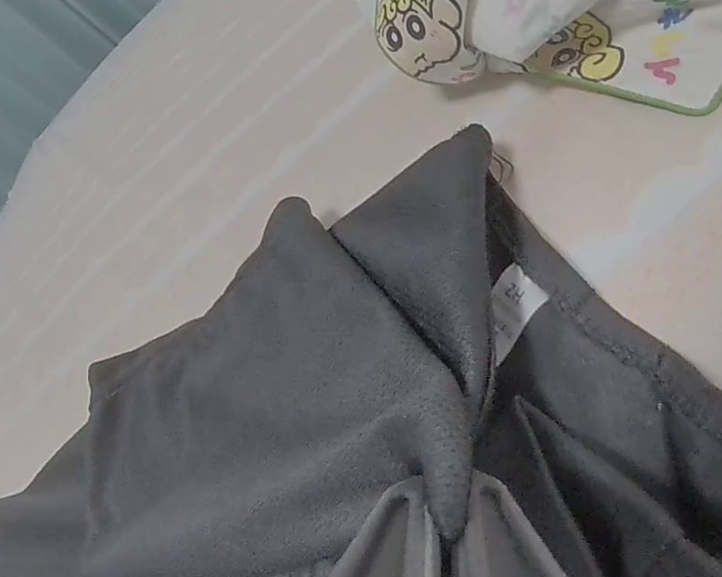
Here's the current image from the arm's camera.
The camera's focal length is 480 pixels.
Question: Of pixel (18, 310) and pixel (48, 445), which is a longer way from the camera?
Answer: Pixel (18, 310) is further away.

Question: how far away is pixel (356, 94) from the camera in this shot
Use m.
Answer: Somewhere near 0.239 m.

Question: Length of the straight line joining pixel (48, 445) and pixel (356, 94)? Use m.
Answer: About 0.295 m.

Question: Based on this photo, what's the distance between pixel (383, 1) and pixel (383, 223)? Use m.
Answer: The distance is about 0.095 m.

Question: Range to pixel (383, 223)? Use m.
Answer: Estimated at 0.155 m.

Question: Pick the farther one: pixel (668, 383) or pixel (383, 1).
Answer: Pixel (383, 1) is farther.

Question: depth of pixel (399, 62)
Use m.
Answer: 0.172 m.

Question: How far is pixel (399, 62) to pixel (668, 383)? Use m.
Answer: The distance is about 0.145 m.

